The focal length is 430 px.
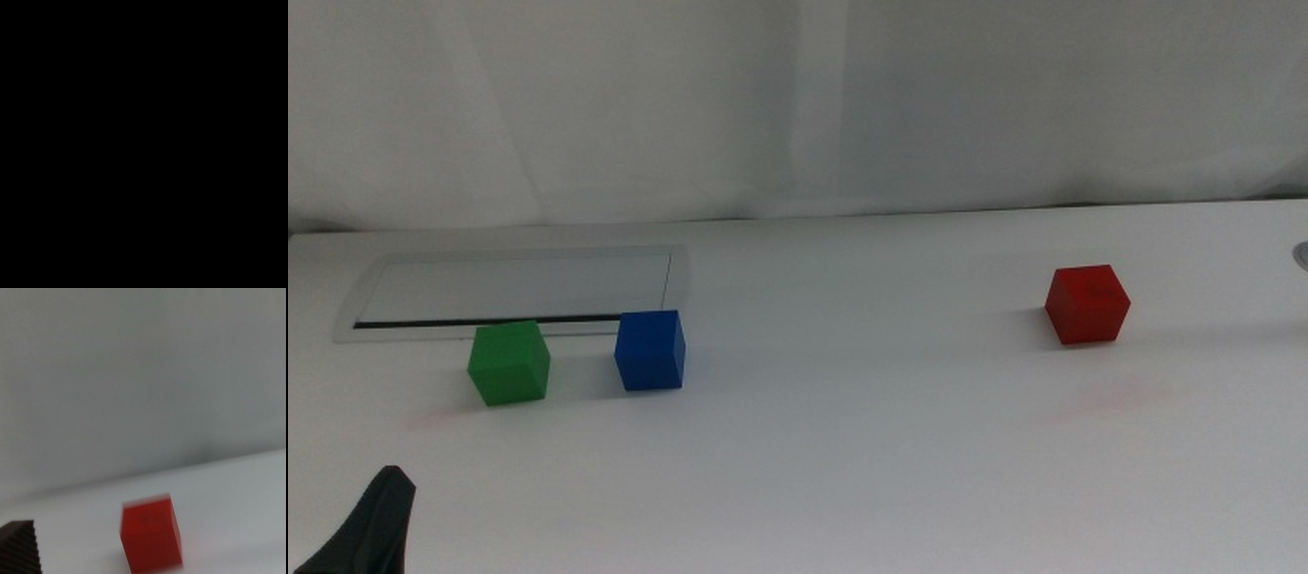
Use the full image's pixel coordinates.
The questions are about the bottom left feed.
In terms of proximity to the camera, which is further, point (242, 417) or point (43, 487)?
point (43, 487)

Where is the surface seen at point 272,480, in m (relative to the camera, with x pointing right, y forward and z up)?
(0.157, 0.512, -0.060)

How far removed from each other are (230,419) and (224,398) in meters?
0.032

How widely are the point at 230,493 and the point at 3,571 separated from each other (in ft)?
1.406

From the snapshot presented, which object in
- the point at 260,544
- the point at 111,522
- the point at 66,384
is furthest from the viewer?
the point at 66,384

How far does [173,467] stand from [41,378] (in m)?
0.214

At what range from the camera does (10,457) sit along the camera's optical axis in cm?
62.4

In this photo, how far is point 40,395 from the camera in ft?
1.919

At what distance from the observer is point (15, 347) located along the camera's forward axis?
56.5 centimetres

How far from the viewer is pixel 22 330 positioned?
21.90 inches

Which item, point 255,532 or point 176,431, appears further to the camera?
point 176,431

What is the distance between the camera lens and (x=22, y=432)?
60.8cm

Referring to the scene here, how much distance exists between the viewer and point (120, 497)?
0.564m

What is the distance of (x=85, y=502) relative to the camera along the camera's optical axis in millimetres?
574

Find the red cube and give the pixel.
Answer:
(153, 535)

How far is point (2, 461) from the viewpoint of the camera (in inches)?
24.68

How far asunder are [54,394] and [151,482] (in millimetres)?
172

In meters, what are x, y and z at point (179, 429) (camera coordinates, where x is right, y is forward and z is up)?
(0.050, 0.590, 0.003)
